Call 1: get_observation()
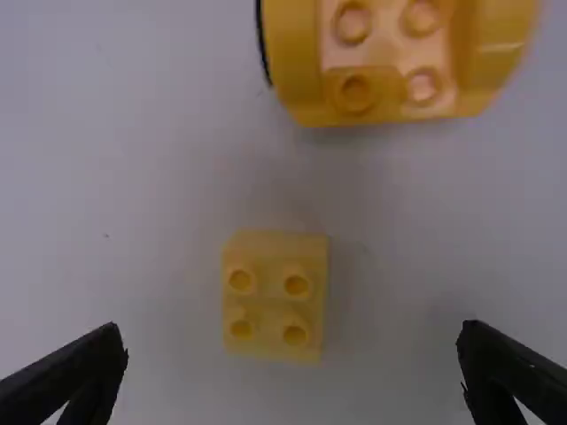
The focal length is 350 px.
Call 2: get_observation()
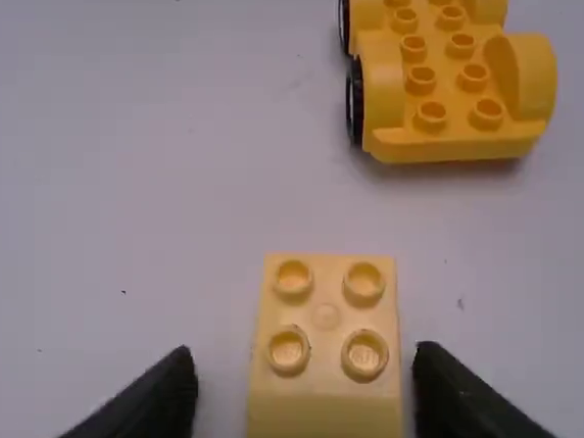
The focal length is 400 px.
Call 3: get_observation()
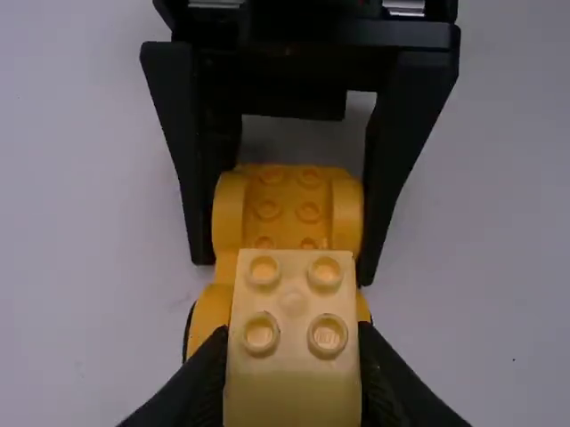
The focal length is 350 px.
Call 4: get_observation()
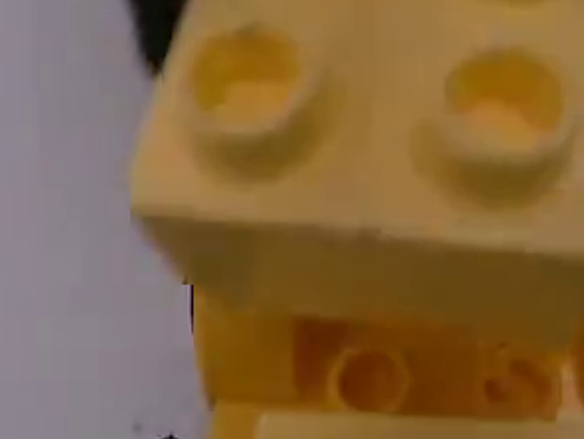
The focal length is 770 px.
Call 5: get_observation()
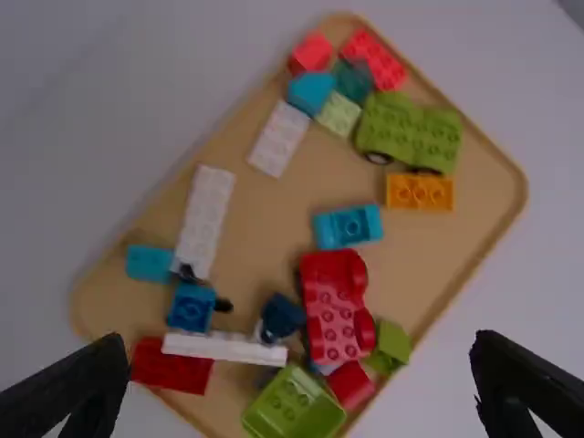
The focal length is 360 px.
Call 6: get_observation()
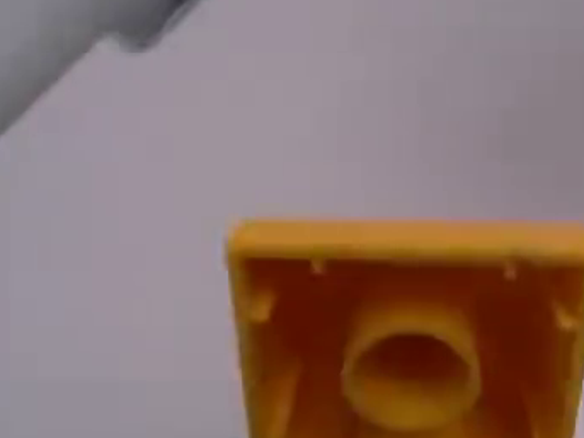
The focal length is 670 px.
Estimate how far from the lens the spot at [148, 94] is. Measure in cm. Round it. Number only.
39
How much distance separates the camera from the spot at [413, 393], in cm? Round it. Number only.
6
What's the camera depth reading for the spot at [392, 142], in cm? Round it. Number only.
34
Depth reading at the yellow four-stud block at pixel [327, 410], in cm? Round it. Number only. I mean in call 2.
8
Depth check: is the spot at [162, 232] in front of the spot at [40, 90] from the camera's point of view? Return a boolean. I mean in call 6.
True
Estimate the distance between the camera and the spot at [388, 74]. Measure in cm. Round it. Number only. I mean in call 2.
11
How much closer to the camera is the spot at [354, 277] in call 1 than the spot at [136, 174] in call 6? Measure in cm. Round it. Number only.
24
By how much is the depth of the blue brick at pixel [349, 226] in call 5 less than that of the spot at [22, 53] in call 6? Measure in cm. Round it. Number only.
8
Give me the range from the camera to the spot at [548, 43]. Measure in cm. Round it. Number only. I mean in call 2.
11
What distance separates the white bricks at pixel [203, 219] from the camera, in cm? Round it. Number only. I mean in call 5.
31
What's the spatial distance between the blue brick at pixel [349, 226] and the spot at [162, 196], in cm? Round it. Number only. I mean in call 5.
17
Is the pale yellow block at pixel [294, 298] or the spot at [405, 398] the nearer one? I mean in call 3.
spot at [405, 398]
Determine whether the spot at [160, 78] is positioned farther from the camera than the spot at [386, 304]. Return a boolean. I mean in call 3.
False
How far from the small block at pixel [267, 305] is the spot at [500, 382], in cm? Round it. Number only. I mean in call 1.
6
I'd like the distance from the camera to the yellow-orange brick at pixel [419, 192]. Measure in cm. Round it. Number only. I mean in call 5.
32
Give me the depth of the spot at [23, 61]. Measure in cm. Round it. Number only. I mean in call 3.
20
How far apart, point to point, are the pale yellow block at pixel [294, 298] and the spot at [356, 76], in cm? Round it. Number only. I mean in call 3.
8
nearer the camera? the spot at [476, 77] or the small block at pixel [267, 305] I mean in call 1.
spot at [476, 77]
